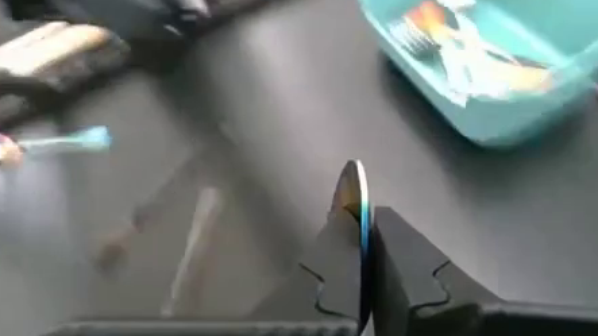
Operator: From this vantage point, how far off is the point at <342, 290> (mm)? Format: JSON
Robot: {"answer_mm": 67}
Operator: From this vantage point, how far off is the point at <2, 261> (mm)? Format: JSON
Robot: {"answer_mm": 433}
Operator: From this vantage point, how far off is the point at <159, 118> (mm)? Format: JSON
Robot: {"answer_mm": 484}
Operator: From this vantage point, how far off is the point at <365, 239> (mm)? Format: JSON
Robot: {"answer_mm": 90}
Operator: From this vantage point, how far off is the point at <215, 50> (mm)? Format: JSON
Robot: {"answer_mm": 527}
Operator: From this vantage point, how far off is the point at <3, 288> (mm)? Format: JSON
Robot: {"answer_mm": 414}
